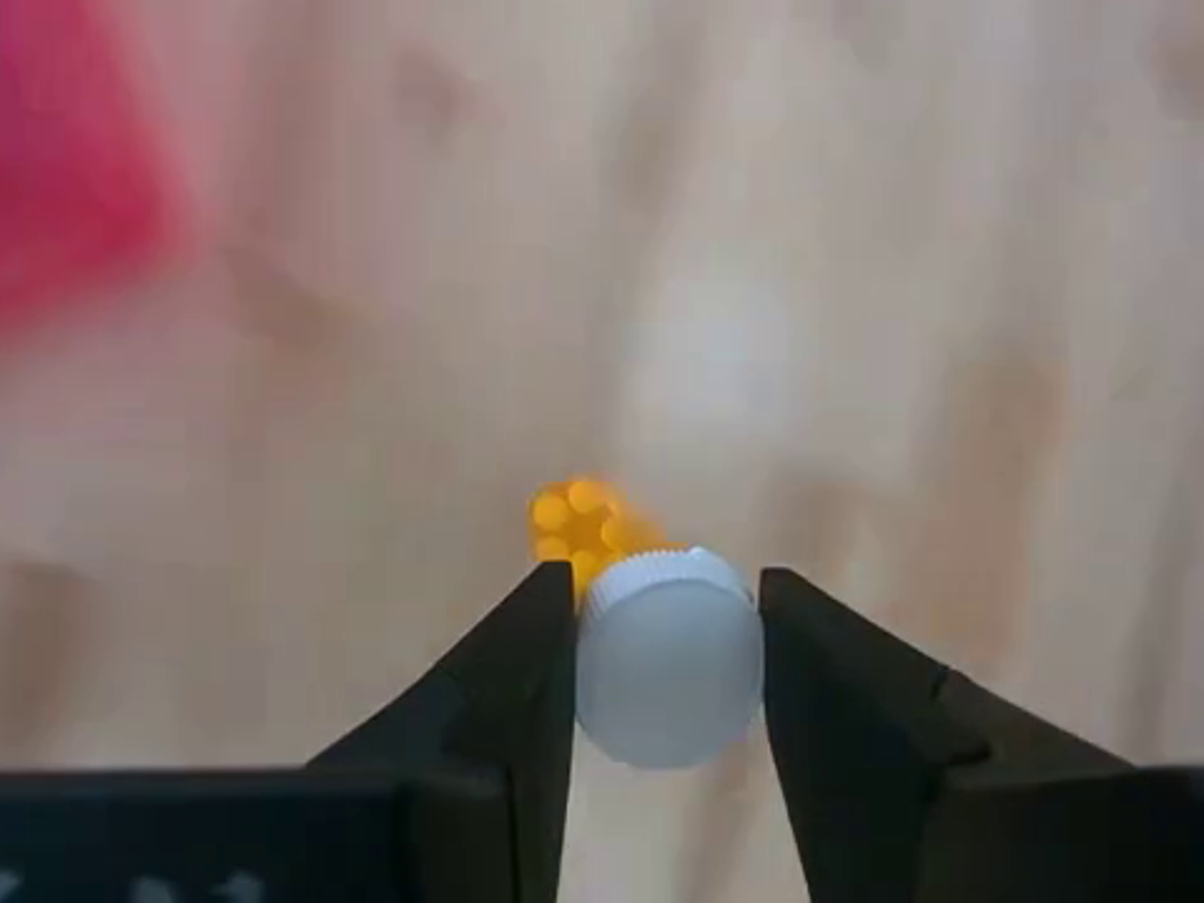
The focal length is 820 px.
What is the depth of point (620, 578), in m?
0.098
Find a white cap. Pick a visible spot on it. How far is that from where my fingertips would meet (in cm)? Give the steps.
Where the fingertips would meet: pixel (669, 601), depth ≈ 11.0 cm
White cap: pixel (673, 640), depth ≈ 9.7 cm
Forward = object depth - fingertip depth = 9.7 - 11.0 = -1.3 cm
Right of the fingertips ≈ -0.1 cm
Down from the fingertips ≈ 0.3 cm
Total distance = √(forward² + right² + down²) = √((-1.3)² + (-0.1)² + 0.3²) = 1.3 cm
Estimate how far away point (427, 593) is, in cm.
24.4
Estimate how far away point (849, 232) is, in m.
0.245
